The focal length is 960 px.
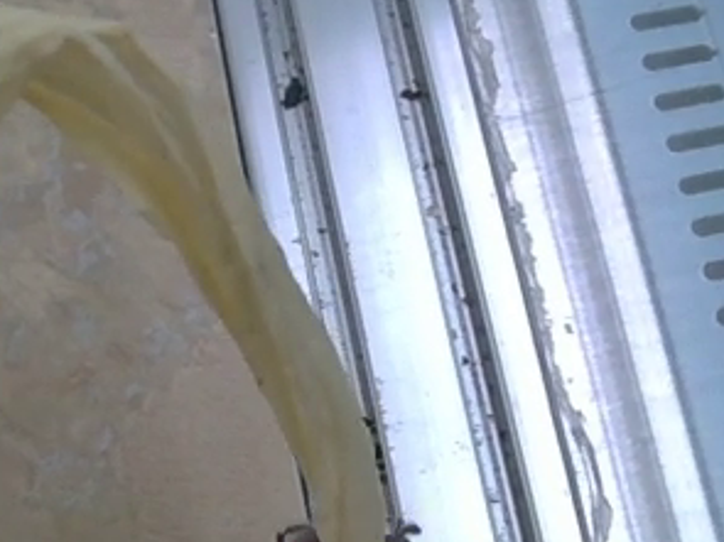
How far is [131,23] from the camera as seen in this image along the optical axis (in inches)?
9.61

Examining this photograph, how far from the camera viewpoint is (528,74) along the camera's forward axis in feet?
0.784

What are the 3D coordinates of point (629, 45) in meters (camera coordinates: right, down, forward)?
(0.067, -0.057, 0.241)

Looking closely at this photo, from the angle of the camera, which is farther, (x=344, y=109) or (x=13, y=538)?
(x=344, y=109)

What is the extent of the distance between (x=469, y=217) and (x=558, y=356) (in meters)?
0.039

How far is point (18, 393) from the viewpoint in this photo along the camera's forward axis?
0.225 m

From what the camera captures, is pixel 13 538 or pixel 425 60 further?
pixel 425 60

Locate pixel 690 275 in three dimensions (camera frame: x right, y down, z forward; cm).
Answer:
(7.8, 0.1, 22.9)

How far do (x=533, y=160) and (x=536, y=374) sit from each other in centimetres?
5.2

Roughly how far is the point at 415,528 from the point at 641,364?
6.5cm

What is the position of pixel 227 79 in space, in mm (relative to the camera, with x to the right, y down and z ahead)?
(-34, -48, 241)

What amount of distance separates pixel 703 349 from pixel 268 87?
0.403 feet

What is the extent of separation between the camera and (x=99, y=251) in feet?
0.760

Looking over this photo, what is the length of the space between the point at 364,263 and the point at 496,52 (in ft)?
0.209

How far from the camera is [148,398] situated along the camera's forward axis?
0.224 metres

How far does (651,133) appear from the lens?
0.236m

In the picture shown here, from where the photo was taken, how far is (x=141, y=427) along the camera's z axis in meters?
0.223

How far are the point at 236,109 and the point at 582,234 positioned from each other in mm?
91

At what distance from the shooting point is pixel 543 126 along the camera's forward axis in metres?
0.236

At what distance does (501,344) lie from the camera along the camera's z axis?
0.226 m
